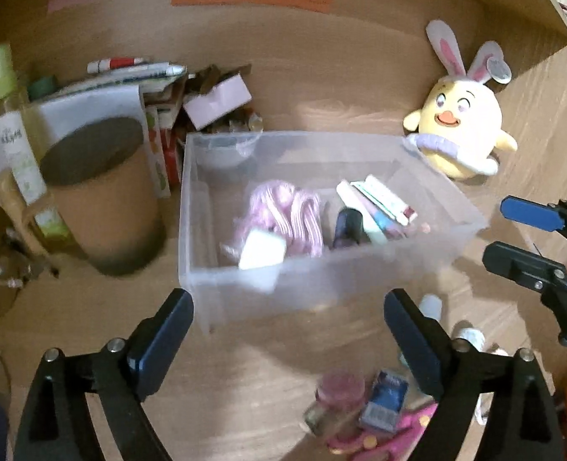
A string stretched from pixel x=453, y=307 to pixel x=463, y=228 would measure 8.7cm.
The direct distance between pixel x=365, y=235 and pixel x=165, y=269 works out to 19.7cm.
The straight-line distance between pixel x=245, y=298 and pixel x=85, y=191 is 12.7cm.
